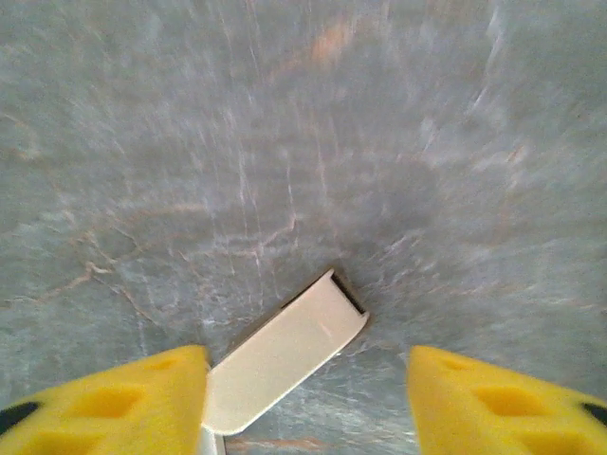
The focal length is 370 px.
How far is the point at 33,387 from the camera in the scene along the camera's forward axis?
0.189 metres

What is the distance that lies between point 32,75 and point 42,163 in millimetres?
44

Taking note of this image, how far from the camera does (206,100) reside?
0.534 feet

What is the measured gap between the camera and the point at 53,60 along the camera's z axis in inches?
7.10

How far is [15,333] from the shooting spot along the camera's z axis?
0.192m

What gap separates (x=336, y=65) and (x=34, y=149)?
155mm

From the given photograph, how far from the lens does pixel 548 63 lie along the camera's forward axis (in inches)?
5.21

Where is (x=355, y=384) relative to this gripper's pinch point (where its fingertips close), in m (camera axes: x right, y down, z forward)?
(0.019, 0.031, 0.059)

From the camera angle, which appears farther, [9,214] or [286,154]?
[9,214]

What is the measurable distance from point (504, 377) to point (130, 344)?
0.536 feet

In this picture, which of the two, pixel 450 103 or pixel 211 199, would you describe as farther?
pixel 211 199

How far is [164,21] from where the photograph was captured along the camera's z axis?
0.545 feet

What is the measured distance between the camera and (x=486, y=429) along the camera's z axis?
5.7 cm

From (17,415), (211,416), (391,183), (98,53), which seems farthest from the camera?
(98,53)

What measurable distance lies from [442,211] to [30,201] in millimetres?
198

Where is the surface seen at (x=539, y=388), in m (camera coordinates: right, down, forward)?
(0.043, 0.031, 0.069)

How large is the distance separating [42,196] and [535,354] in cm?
23.2

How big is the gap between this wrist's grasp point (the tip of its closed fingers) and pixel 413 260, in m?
0.070

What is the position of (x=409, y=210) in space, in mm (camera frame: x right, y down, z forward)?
(40, -5, 145)

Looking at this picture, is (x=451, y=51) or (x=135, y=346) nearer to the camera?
(x=451, y=51)

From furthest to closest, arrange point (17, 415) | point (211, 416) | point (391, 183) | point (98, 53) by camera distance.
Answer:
point (98, 53)
point (391, 183)
point (211, 416)
point (17, 415)

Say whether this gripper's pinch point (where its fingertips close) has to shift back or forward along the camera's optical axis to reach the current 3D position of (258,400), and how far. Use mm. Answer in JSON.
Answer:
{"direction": "forward", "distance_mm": 30}

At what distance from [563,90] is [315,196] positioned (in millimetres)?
98

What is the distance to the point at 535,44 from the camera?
0.437 ft

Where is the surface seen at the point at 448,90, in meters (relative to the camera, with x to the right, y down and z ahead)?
(0.054, -0.051, 0.140)

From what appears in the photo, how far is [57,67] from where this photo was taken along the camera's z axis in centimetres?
18.0

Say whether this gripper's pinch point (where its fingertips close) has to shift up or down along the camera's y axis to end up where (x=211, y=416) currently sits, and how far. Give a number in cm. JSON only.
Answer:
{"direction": "down", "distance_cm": 2.9}
